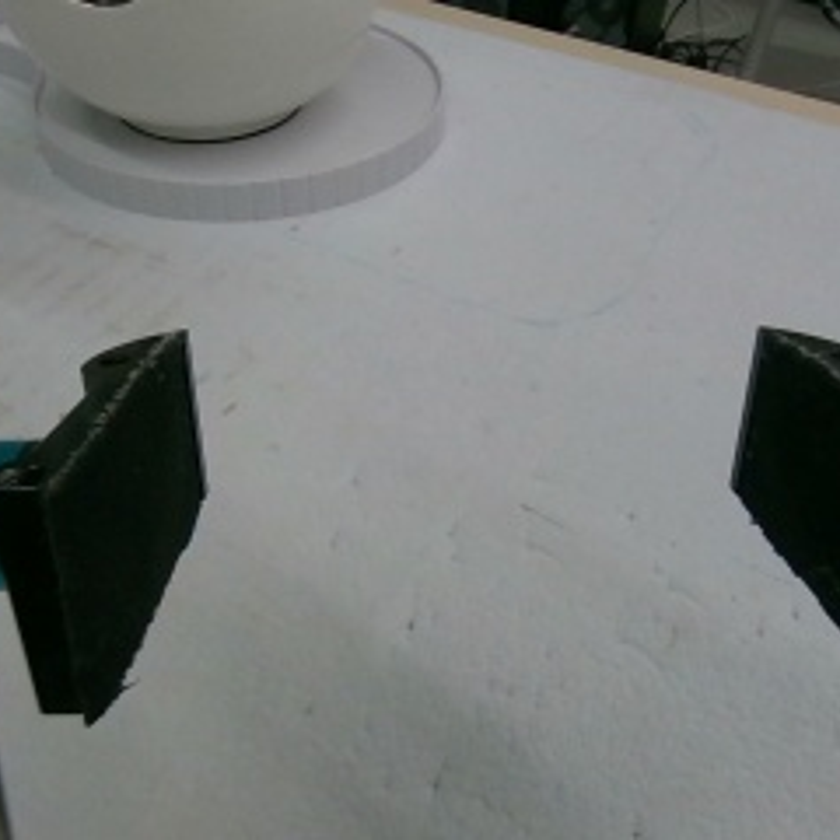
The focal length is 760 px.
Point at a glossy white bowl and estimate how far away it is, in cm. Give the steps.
Position in the image: (201, 68)
Endpoints: (47, 70), (341, 70)
Size in the image = 341 - 47 = 294 px
Actual size ≈ 9.9 cm
Depth = focal length · actual size / size in the image = 760 · 9.9 / 294 = 25.6 cm
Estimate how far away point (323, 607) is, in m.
0.167
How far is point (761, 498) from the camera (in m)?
0.105
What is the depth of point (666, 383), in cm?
22.0
